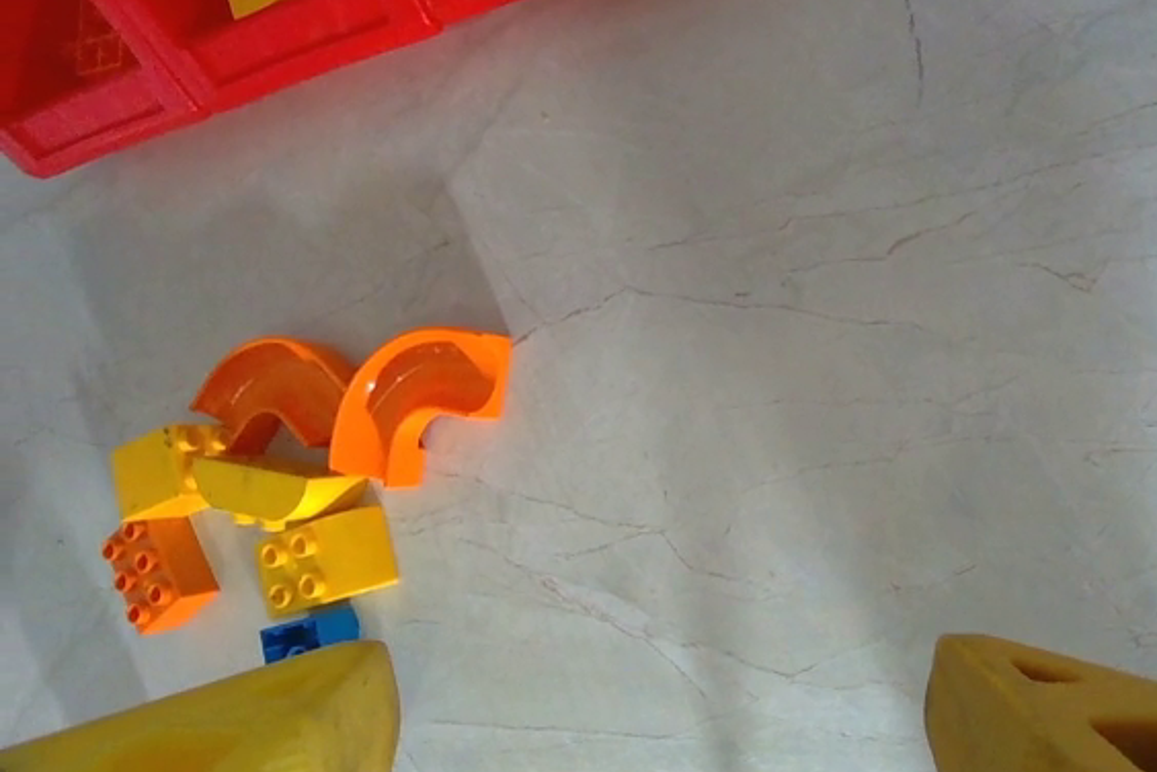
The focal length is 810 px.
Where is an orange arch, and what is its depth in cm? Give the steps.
Position in the image: (431, 374)
Edges: (408, 484), (431, 330)
Apparent size = sqrt((431 - 408)^2 + (484 - 330)^2) = 156 px
Actual size: about 6.1 cm
Distance = focal length * actual size / apparent size = 810 * 6.1 / 156 = 31.7 cm
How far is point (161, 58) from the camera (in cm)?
32.3
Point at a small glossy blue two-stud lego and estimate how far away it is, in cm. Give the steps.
Position in the image: (325, 627)
Edges: (261, 646), (357, 618)
Apparent size = sqrt((357 - 261)^2 + (646 - 618)^2) = 100 px
Actual size: about 3.9 cm
Distance = focal length * actual size / apparent size = 810 * 3.9 / 100 = 31.6 cm
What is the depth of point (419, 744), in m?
0.31
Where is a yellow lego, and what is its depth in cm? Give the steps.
Position in the image: (335, 559)
Edges: (261, 579), (391, 541)
Apparent size = sqrt((391 - 261)^2 + (579 - 541)^2) = 135 px
Actual size: about 5.6 cm
Distance = focal length * actual size / apparent size = 810 * 5.6 / 135 = 33.6 cm
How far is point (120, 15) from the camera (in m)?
0.31
